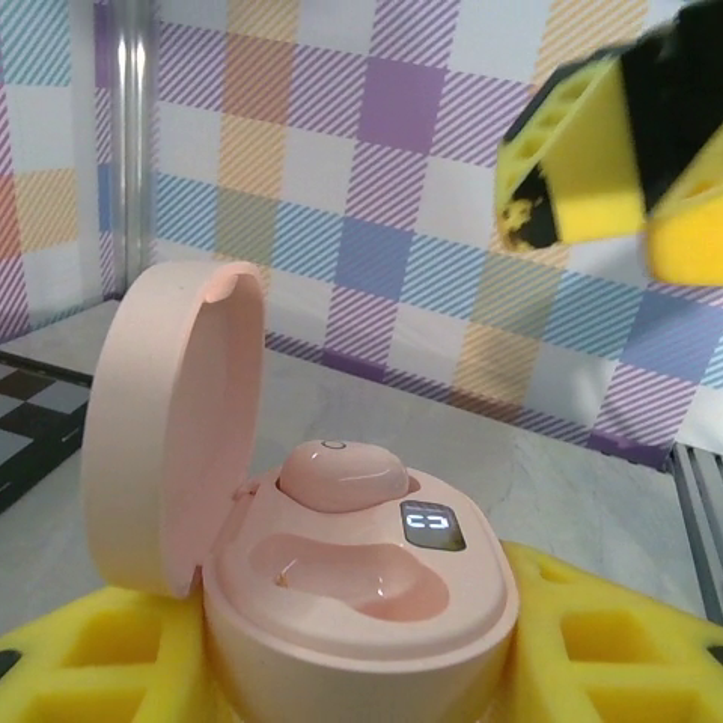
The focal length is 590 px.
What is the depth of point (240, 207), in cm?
75.9
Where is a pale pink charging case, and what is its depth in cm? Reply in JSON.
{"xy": [342, 618], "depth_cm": 6.0}
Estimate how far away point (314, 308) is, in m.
0.776
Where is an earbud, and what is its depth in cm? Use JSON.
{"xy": [326, 475], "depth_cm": 9.0}
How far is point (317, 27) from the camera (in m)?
0.648
